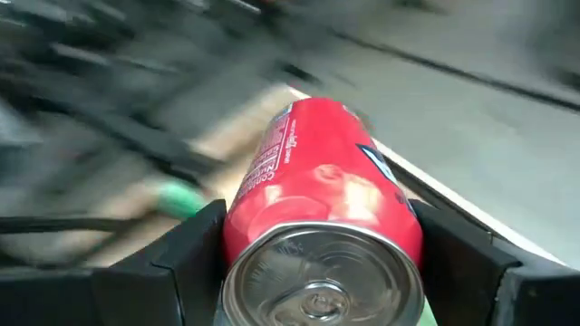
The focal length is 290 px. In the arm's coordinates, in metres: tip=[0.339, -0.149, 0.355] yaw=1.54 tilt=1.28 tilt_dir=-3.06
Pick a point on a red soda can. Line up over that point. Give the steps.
Red soda can: pixel (323, 234)
Where the gripper would land: (324, 213)
Offset right in the picture ≈ 0.004 m
Offset up in the picture ≈ -0.027 m
Picture right, in the arm's axes = (cos(yaw), sin(yaw)) = (cos(1.54), sin(1.54)) = (0.031, 1.000)
Picture up, in the arm's axes = (-sin(yaw), cos(yaw)) = (-1.000, 0.031)
Move = offset right * picture right + offset up * picture up = 0.004 * (0.031, 1.000) + (-0.027) * (-1.000, 0.031) = (0.027, 0.003) m
Target = tip + move = (0.339, -0.149) + (0.027, 0.003) = (0.366, -0.146) m
Length of the move = sqrt(0.027^2 + 0.003^2) = 0.027 m
Lined up already (within 0.02 m)? 0.027 >= 0.02, so no
